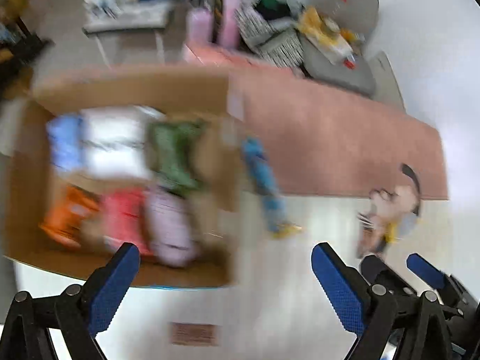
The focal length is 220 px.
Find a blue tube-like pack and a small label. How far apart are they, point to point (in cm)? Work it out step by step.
Blue tube-like pack: pixel (265, 189), depth ≈ 34.5 cm
Small label: pixel (193, 334), depth ≈ 29.7 cm
Difference in the image plane ≈ 27.6 cm
Depth difference = 34.5 - 29.7 = 4.8 cm
Distance = √(difference in the image plane² + depth difference²) = √(27.6² + 4.8²) = 28.0 cm
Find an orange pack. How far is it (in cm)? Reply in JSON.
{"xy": [65, 220], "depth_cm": 25.1}
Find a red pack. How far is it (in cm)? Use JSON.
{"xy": [125, 220], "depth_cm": 26.7}
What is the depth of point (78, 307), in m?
0.057
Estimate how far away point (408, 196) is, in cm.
40.2
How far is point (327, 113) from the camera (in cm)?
39.2
